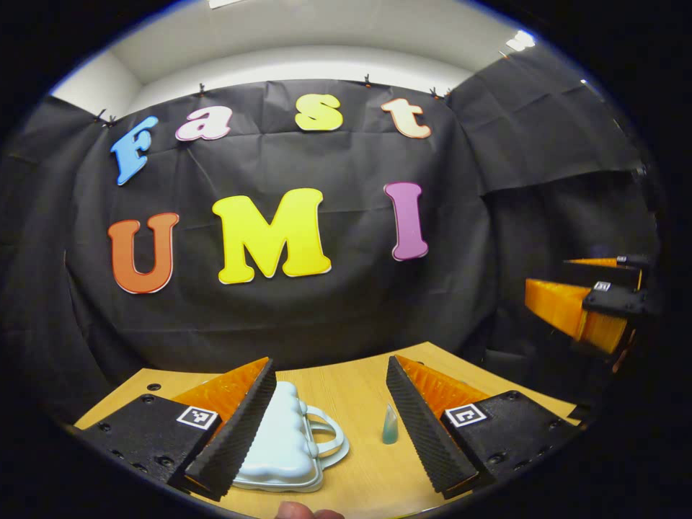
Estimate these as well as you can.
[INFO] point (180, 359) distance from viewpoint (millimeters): 549
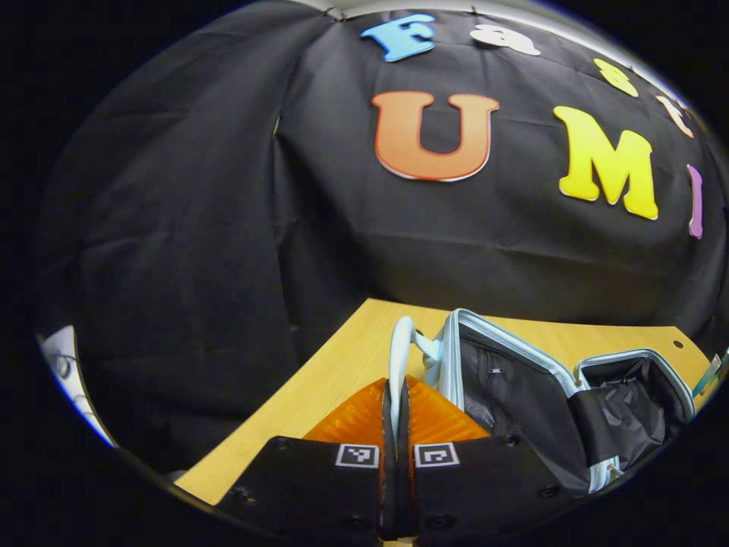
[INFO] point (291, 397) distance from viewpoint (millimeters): 285
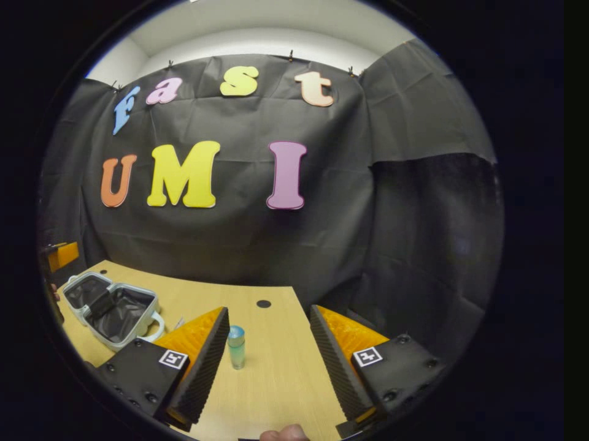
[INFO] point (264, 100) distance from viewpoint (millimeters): 841
